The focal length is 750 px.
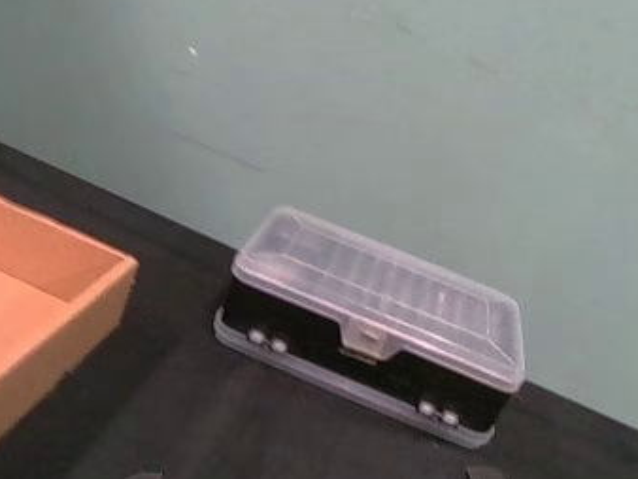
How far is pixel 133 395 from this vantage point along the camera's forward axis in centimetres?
33.3

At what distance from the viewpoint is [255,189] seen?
0.770 meters

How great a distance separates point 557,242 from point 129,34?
467 mm

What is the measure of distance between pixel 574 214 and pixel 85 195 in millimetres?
437

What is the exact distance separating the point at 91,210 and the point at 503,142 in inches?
15.22

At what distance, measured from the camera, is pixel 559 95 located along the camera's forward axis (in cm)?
65.8

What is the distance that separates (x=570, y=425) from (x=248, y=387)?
7.94 inches

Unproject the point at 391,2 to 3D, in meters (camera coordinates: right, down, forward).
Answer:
(0.064, -0.212, 0.669)

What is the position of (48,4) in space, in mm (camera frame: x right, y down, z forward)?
(-286, -248, 761)

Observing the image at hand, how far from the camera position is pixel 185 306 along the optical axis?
411 mm

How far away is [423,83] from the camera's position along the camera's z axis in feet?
2.249

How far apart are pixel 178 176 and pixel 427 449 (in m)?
0.492

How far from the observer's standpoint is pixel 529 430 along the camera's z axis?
1.401 ft

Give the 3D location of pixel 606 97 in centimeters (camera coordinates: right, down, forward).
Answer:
(24.3, -12.1, 64.9)

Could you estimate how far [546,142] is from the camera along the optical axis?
0.675m

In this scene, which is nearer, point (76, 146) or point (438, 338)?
point (438, 338)

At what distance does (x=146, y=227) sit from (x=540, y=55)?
381 mm

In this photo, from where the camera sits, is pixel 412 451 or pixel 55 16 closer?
pixel 412 451

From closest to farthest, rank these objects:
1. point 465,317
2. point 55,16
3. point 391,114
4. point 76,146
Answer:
point 465,317 → point 391,114 → point 55,16 → point 76,146

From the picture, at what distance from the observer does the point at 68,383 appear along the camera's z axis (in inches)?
12.80

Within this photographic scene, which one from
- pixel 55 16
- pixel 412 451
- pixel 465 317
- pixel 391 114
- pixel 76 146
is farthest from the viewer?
pixel 76 146

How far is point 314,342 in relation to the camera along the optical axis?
379mm

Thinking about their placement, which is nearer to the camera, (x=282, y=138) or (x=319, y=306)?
(x=319, y=306)
